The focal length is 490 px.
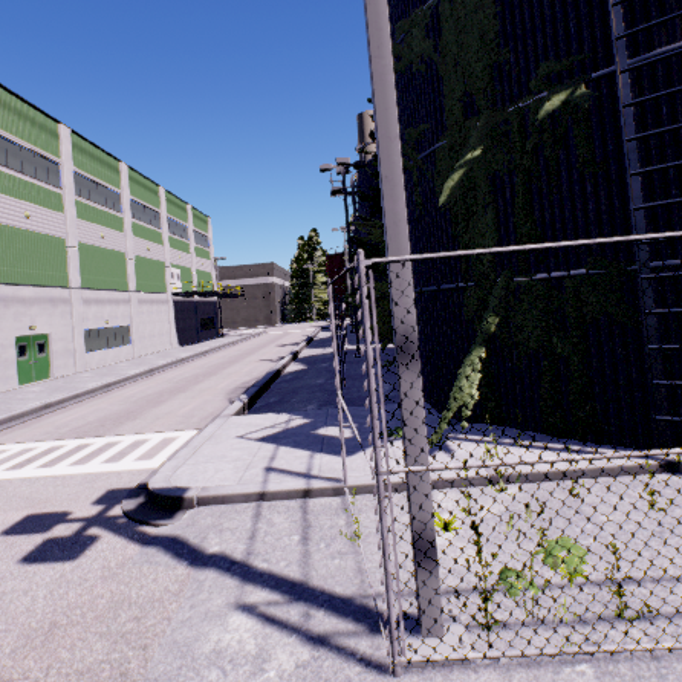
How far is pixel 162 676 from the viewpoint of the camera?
14.0ft

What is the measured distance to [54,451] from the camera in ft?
38.3

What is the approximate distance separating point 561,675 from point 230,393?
49.8 ft

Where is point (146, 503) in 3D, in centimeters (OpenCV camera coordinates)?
(-303, 246, 781)

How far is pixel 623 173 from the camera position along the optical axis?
7.48 meters

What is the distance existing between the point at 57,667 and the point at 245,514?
9.21 ft

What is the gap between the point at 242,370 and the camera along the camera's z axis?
24570 mm

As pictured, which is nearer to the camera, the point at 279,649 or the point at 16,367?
the point at 279,649

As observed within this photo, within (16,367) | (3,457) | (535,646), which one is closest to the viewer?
(535,646)

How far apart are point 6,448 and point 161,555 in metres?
8.70

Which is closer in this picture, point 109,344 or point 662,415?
point 662,415

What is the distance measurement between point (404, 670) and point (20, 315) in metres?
26.5

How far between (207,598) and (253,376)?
55.9 feet

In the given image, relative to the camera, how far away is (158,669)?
14.2 feet

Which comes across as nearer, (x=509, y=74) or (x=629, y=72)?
(x=629, y=72)

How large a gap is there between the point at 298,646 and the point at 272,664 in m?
0.25

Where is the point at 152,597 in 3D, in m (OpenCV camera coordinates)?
(-1.99, 2.64, 5.41)

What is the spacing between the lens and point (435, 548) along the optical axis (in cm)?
412

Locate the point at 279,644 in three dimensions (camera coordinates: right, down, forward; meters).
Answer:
(-0.53, 2.52, 4.42)

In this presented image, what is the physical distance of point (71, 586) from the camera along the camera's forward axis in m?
5.74

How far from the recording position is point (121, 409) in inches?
654

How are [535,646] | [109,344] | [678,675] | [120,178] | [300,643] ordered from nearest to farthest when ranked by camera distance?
[678,675] → [535,646] → [300,643] → [109,344] → [120,178]

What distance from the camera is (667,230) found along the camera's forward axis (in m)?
7.21
